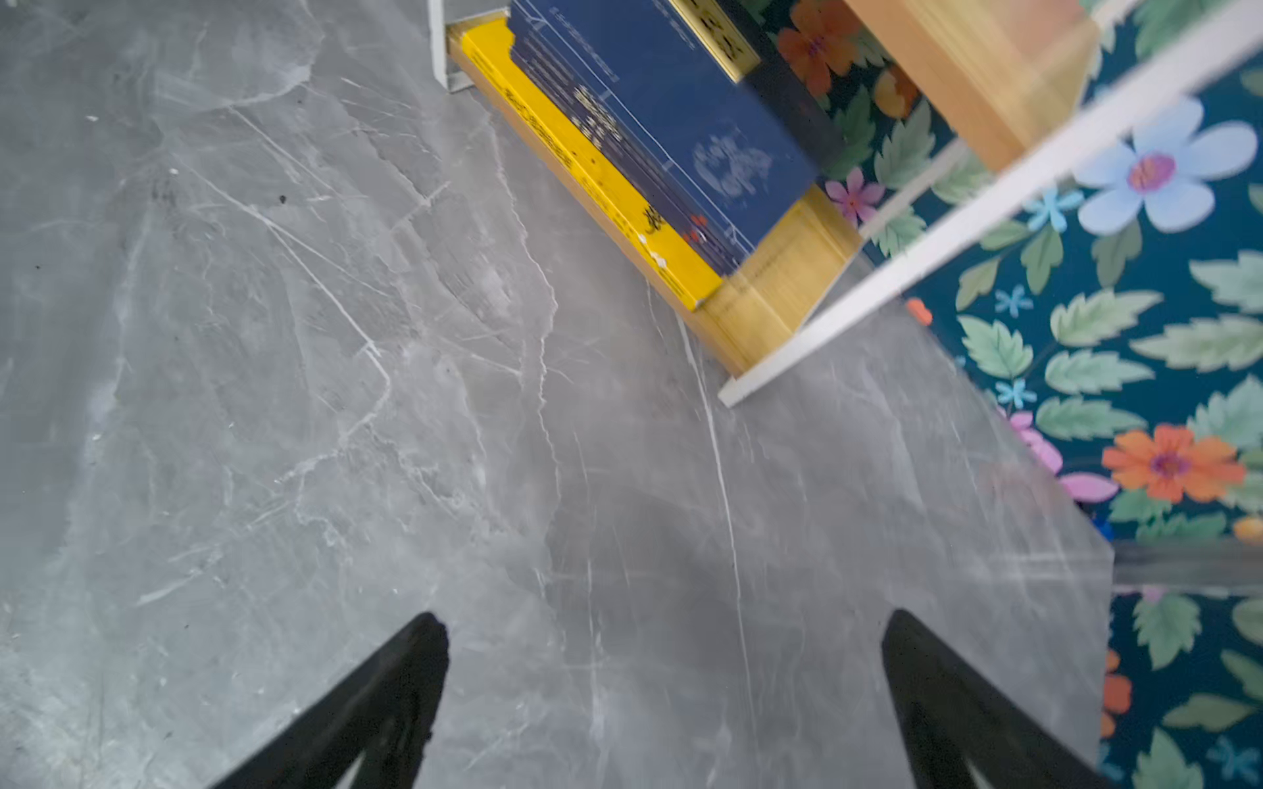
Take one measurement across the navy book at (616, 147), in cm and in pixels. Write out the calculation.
True size: about 18.4 cm
Edges: (514, 34), (730, 273)
Apparent size = sqrt((730 - 514)^2 + (273 - 34)^2) = 322 px
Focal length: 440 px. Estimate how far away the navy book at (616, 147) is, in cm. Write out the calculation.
Distance = focal length * true size / apparent size = 440 * 18.4 / 322 = 25.1 cm
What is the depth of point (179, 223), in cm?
22.0
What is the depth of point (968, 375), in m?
0.485
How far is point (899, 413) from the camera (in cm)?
38.9
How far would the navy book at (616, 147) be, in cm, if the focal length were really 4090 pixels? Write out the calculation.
Distance = focal length * true size / apparent size = 4090 * 18.4 / 322 = 233.7 cm
